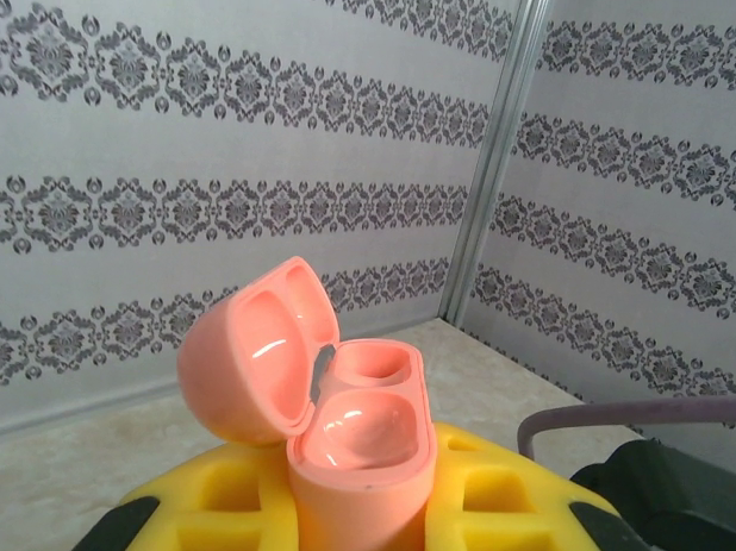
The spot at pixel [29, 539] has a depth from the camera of 14 inches.
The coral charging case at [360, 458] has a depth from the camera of 3 inches.
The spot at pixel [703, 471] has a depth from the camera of 7 inches.
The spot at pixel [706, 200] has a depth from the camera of 24 inches.
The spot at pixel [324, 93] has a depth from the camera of 22 inches.
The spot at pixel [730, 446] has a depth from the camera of 24 inches.
